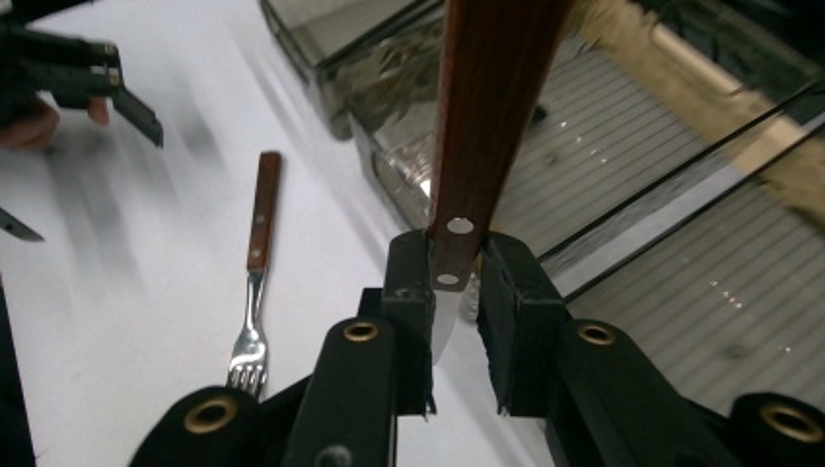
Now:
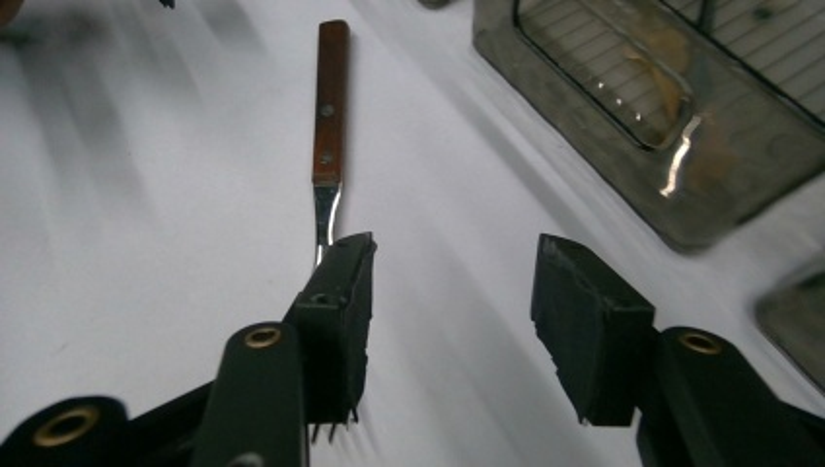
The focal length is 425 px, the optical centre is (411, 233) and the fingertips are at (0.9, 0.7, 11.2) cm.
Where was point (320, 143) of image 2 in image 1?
[253, 241]
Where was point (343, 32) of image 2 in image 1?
[276, 160]
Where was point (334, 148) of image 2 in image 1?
[262, 246]
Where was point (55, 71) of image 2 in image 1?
[74, 174]
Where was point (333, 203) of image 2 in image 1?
[260, 285]
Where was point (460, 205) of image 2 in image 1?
[341, 288]
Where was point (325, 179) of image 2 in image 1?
[256, 267]
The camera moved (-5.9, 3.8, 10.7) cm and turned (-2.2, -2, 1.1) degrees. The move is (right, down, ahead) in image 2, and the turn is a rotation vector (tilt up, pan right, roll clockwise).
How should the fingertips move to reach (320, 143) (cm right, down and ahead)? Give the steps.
Match in image 1: (253, 241)
Lens distortion: small
Without the rotation = (253, 241) rotated by (2.2, 2, -1.1) degrees = (270, 228)
Disparity in y = 228 − 143 = 85 px
Pixels from centre = 228 − 233 = -5 px
Depth = (focal length × move down − pixels from centre × move ahead) / disparity = (425 × 3.8 − (-5) × 10.7) / 85 = (1615 − (-53.5)) / 85 = 1668.5 / 85 = 19.6 cm
Right of the camera = (x − centre x) × depth / focal length = (320 − 411) × 19.6 / 425 = -4.2 cm
Down from the camera = (y − centre y) × depth / focal length = (143 − 233) × 19.6 / 425 = -4.2 cm
From the fingertips = (right, down, depth) − fingertips = (-4.2, -4.2, 19.6) − (0.9, 0.7, 11.2) = (-5.1, -4.9, 8.4) cm
Would the fingertips close on that exact spot? no
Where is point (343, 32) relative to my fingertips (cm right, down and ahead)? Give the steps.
Match in image 1: (276, 160)
Lens distortion: small
Without the rotation = (276, 160) rotated by (2.2, 2, -1.1) degrees = (290, 146)
Disparity in y = 146 − 32 = 114 px
Pixels from centre = 146 − 233 = -87 px
Depth = (focal length × move down − pixels from centre × move ahead) / disparity = (425 × 3.8 − (-87) × 10.7) / 114 = (1615 − (-930.9)) / 114 = 2545.9 / 114 = 22.3 cm
Right of the camera = (x − centre x) × depth / focal length = (343 − 411) × 22.3 / 425 = -3.6 cm
Down from the camera = (y − centre y) × depth / focal length = (32 − 233) × 22.3 / 425 = -10.5 cm
From the fingertips = (right, down, depth) − fingertips = (-3.6, -10.5, 22.3) − (0.9, 0.7, 11.2) = (-4.5, -11.2, 11.1) cm
Would the fingertips close on that exact spot? no
